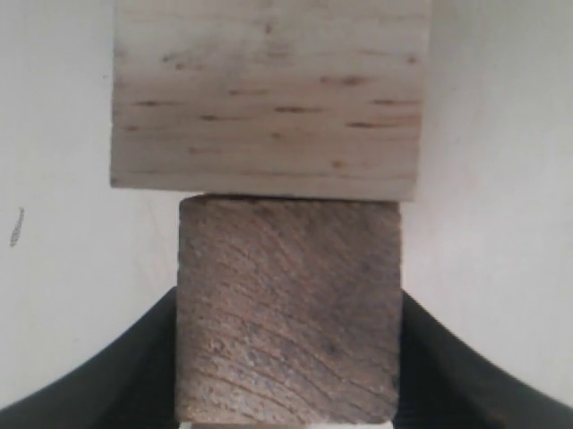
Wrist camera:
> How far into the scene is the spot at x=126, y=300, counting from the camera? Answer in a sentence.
It's 14.5 cm away.
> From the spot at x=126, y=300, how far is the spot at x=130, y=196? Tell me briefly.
About 3.4 cm.
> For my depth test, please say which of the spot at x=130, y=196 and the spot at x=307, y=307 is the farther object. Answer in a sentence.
The spot at x=130, y=196, it's more distant.
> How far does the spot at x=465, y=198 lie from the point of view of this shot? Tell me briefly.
About 13.5 cm.
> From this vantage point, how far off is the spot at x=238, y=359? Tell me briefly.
Estimated at 8.2 cm.
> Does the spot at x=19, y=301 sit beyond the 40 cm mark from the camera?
no
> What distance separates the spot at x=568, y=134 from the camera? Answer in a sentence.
It's 13.2 cm away.
